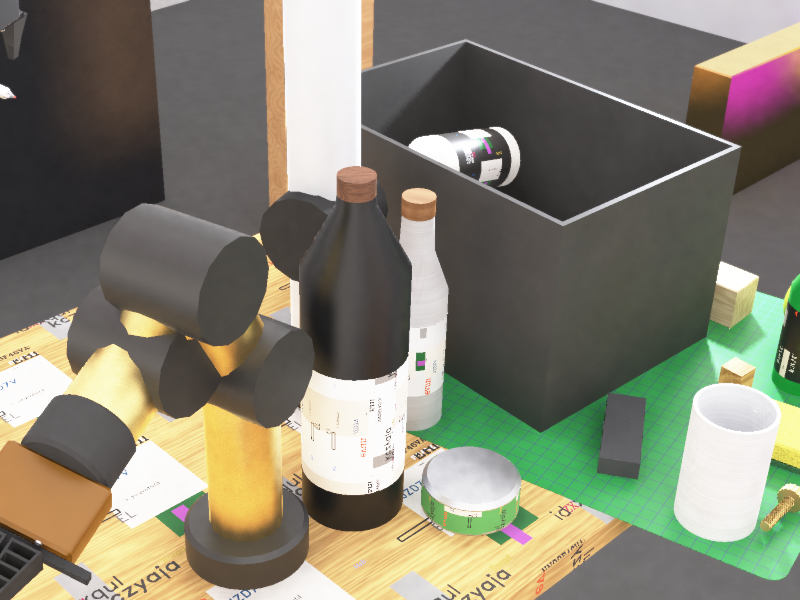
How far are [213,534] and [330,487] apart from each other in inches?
4.09

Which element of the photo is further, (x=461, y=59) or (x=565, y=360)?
(x=461, y=59)

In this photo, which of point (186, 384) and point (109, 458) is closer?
point (109, 458)

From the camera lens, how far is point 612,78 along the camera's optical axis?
455.7 centimetres

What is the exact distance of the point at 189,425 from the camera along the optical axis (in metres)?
1.184

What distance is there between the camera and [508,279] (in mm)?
1150

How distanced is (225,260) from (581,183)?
666 millimetres

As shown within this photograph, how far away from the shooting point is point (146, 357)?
0.846m

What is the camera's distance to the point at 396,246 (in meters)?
0.964

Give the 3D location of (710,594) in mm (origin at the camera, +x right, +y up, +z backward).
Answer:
(575, -546, -2342)

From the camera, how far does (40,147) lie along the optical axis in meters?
3.264

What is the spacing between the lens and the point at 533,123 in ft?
4.653

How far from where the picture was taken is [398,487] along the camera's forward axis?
1.071m

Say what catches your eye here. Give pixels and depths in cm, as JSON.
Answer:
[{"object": "bottle", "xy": [355, 361], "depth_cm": 97.5}, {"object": "can", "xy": [470, 491], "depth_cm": 106.0}]

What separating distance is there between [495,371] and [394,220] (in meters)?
0.180

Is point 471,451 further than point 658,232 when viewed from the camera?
No

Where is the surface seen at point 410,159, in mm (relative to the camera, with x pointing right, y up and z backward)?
(10, 133, -1197)

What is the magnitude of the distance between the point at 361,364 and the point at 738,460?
0.317 metres
